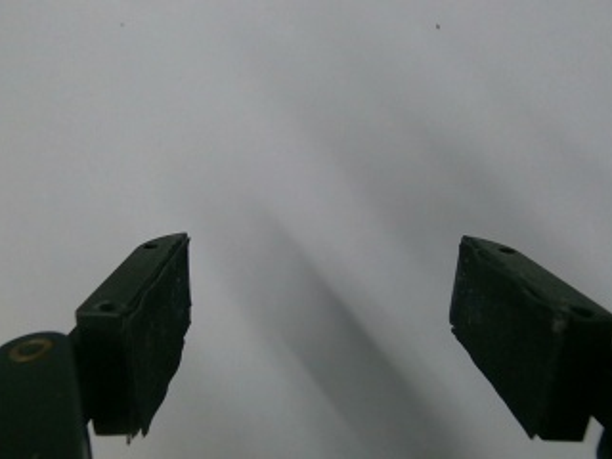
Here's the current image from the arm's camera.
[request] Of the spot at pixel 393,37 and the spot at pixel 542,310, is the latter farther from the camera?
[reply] no
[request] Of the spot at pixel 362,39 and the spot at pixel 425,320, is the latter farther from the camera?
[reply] no
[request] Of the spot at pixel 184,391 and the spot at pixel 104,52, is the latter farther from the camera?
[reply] yes
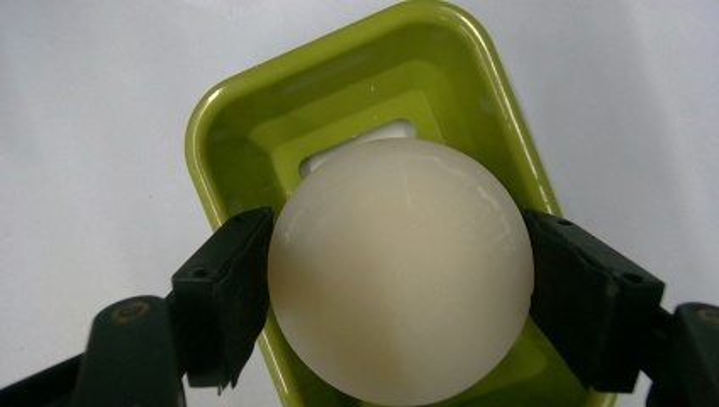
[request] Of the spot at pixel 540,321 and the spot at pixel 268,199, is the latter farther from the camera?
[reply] yes
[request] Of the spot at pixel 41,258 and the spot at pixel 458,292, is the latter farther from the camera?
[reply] no
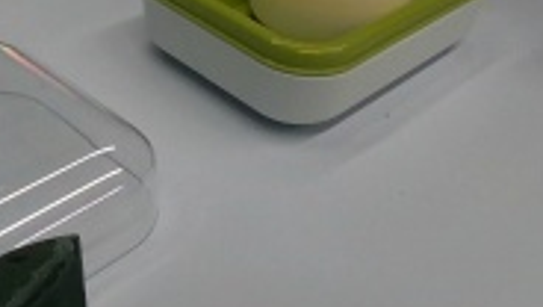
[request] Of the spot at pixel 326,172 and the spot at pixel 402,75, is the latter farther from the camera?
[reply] yes
